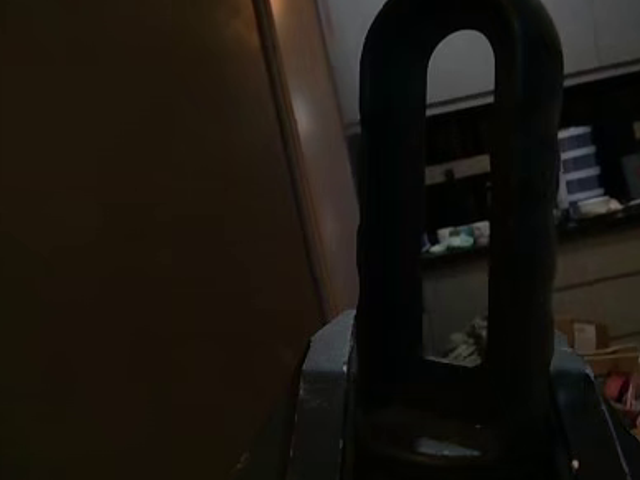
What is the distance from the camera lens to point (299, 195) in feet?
1.98

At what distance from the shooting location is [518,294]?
0.239ft

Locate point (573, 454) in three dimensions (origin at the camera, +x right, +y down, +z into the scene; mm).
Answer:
(27, 23, 69)

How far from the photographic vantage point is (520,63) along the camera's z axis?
0.220 ft

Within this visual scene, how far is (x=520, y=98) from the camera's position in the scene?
2.63 inches

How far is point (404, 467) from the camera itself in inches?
2.88

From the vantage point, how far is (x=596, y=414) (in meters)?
0.07

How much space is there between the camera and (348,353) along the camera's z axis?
3.23 inches

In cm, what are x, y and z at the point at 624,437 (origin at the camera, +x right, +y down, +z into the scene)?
(3.4, 2.2, 7.3)

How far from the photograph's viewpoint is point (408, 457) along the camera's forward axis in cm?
7.3

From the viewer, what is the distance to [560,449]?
0.234 feet

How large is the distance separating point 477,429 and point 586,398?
14mm

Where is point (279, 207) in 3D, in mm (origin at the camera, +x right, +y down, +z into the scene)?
(-34, -30, 603)
